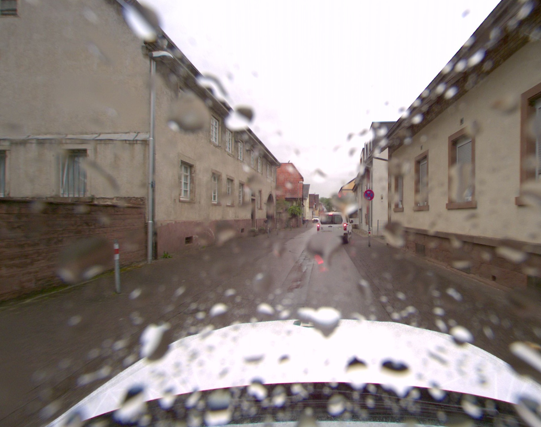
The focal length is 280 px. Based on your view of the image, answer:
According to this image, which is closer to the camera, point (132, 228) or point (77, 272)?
point (77, 272)

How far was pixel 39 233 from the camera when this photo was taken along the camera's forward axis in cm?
571

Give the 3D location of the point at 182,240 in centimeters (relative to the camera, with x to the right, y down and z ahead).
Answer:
(-327, 102, 1114)

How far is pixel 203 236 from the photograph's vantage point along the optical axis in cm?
1284

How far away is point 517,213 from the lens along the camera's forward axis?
4.55 meters

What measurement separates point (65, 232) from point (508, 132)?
29.9ft

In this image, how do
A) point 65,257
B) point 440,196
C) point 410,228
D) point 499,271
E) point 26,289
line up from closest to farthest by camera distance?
point 499,271
point 26,289
point 65,257
point 440,196
point 410,228

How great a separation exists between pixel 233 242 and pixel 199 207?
3.71 metres

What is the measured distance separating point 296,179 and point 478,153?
36657 mm

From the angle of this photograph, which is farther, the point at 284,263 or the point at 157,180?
the point at 157,180

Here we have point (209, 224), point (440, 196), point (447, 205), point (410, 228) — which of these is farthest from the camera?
point (209, 224)

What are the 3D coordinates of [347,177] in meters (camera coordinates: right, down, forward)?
(4.04, -1.83, 13.80)

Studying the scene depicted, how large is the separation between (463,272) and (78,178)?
12.0m

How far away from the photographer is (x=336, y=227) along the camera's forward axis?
15.0m

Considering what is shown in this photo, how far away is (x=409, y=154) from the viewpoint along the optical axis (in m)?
10.7

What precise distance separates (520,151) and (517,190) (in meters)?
0.73

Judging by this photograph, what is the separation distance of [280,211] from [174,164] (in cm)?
2989

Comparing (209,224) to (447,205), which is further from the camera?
(209,224)

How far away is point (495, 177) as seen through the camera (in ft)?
17.1

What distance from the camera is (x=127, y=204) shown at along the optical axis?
30.7 ft

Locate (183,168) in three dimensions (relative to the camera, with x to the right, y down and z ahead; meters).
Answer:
(-3.39, -1.77, 11.70)

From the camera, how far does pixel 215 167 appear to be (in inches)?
560

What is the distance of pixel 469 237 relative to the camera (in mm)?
6003
